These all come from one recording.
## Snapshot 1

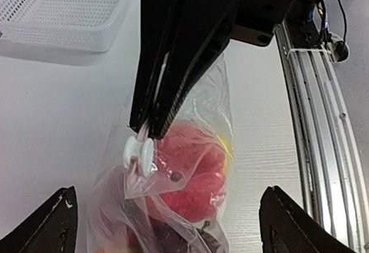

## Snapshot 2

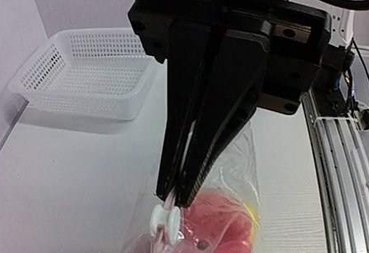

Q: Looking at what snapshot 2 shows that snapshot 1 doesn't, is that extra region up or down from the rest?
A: up
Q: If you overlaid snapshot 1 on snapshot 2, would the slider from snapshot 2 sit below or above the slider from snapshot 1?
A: below
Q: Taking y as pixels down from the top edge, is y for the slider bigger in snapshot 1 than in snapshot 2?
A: no
